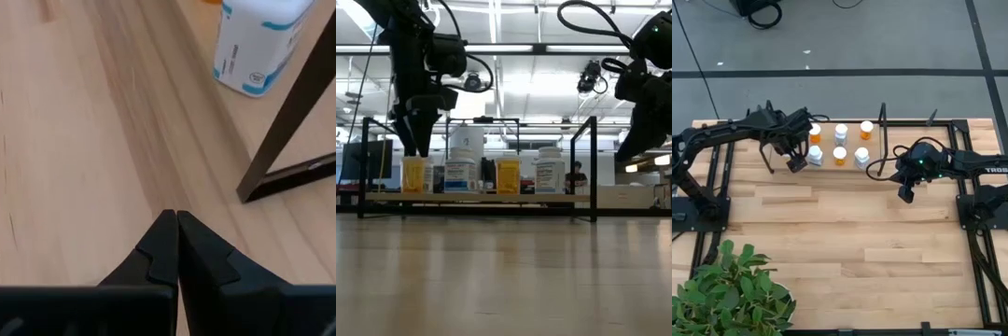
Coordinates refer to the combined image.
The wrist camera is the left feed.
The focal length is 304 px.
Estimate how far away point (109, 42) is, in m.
0.274
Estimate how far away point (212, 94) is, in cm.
24.3
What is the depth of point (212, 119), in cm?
23.5
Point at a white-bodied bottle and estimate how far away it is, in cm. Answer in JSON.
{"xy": [256, 42], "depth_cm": 14.7}
